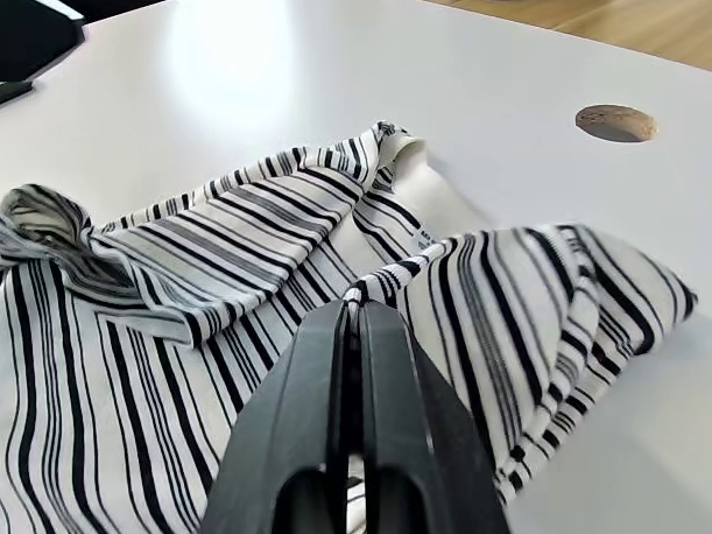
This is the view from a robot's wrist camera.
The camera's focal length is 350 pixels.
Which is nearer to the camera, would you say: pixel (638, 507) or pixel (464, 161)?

pixel (638, 507)

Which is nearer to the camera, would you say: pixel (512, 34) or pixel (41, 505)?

pixel (41, 505)

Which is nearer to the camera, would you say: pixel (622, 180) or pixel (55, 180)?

pixel (622, 180)

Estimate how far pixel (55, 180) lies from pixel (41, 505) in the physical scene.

roughly 23.2 centimetres

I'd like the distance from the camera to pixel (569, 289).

roughly 11.7 centimetres

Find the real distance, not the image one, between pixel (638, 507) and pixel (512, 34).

roughly 39.6 centimetres

